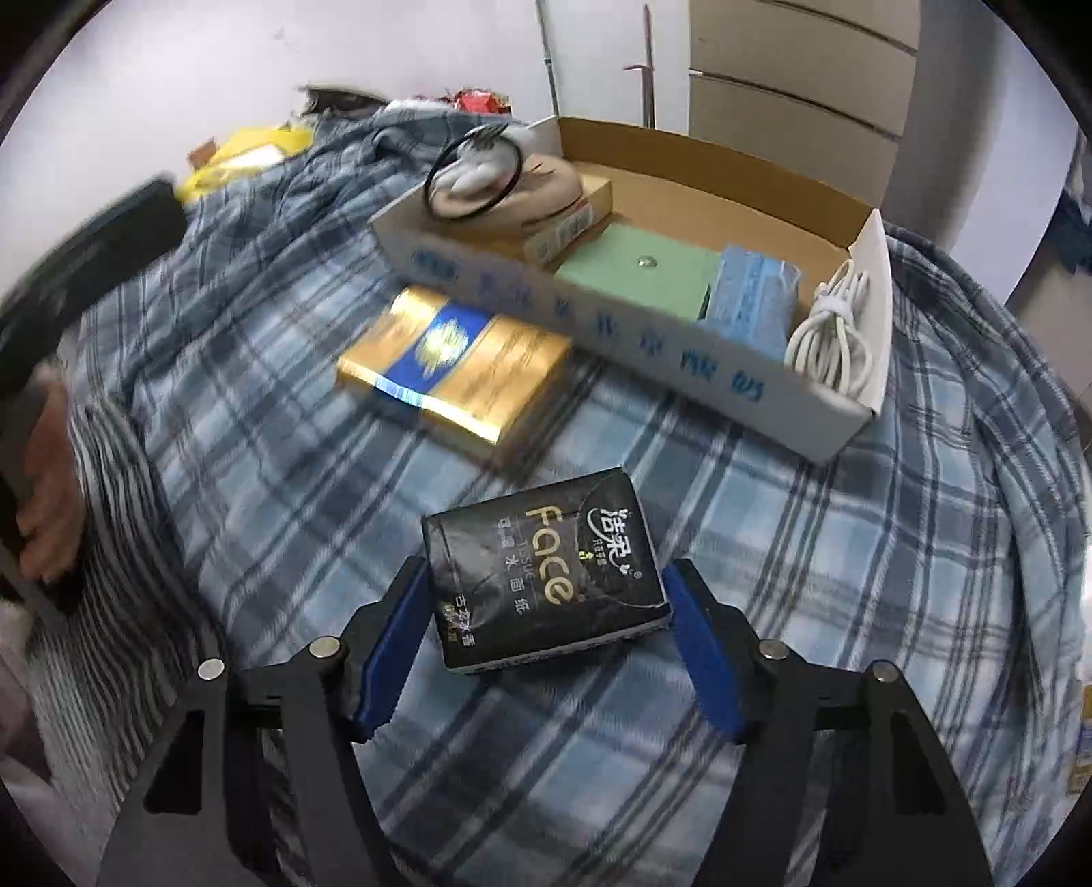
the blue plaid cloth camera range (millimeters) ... 94
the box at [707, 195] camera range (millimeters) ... 228
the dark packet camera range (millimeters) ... 109
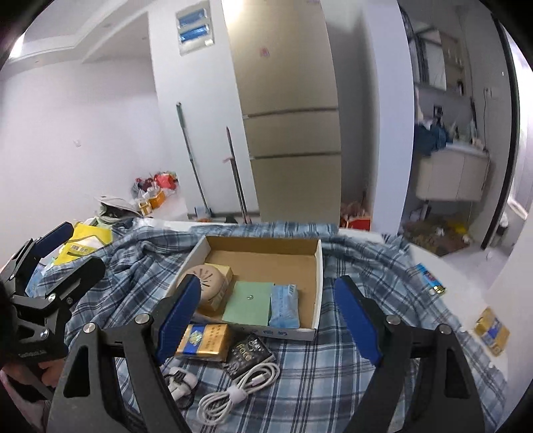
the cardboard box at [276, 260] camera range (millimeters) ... 388
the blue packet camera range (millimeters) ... 282
